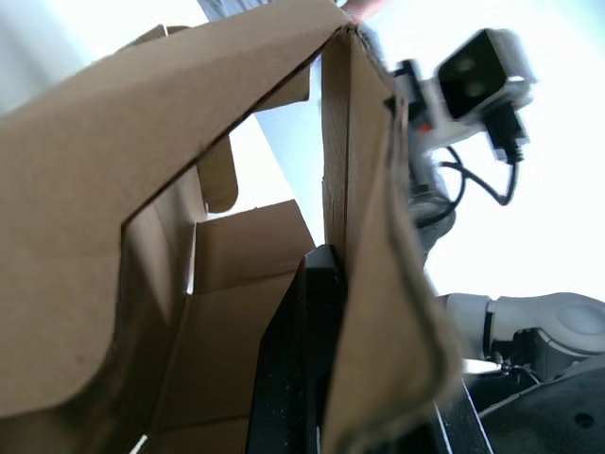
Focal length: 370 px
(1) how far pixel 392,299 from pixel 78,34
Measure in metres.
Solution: approximately 0.302 metres
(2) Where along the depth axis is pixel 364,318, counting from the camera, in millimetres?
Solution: approximately 64 millimetres
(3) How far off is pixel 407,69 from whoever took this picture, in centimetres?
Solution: approximately 22.3 centimetres
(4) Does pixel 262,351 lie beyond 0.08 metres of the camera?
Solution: no
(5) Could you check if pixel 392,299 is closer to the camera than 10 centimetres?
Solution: yes
